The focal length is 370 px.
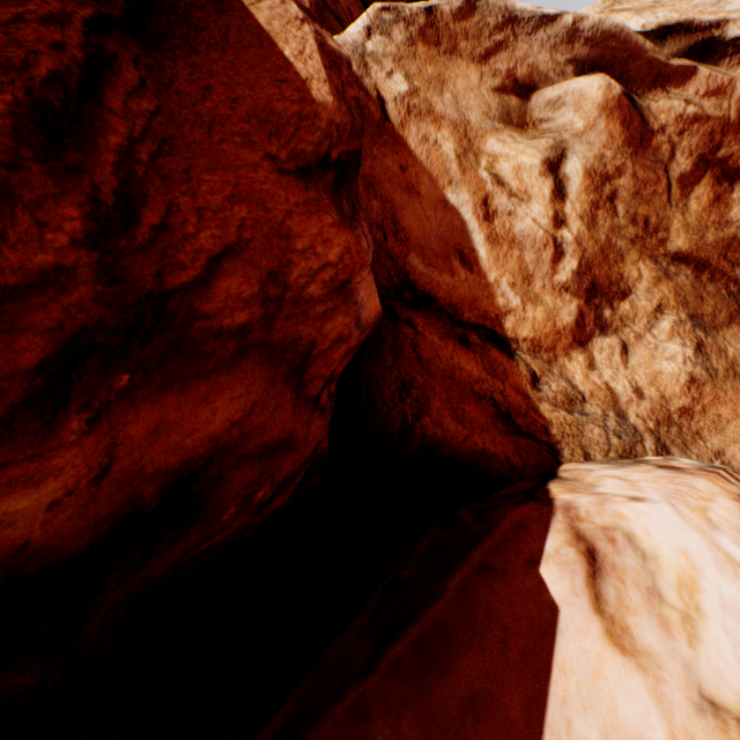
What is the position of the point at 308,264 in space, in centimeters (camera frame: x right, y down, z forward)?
(-55, -93, 326)

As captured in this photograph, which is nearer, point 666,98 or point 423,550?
point 423,550

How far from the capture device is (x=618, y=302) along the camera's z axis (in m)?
7.22

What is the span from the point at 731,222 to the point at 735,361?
9.19 ft

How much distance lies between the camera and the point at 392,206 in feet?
21.3

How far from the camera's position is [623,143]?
6.86 meters

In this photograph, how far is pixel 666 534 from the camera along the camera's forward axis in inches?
169

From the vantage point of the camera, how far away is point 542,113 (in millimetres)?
7098

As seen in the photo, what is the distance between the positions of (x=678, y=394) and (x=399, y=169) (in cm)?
682

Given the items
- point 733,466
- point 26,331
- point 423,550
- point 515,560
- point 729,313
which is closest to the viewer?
point 26,331

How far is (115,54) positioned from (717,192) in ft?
32.9

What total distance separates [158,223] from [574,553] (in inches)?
205

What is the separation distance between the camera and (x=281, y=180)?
3.38m

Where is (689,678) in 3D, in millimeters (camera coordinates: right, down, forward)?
(2916, 2811, 3375)

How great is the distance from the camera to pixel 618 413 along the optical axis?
7.15 m

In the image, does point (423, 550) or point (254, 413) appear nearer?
point (254, 413)

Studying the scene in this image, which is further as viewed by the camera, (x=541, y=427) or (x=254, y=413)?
(x=541, y=427)

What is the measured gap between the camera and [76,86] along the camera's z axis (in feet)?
7.88

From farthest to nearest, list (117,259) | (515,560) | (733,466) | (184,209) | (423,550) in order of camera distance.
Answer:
1. (733,466)
2. (423,550)
3. (515,560)
4. (184,209)
5. (117,259)

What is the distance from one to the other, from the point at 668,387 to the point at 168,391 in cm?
854

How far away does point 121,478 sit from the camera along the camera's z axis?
277cm

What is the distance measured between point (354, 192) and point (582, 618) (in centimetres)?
546

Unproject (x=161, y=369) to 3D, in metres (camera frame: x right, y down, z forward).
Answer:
(-1.47, 0.00, 2.61)
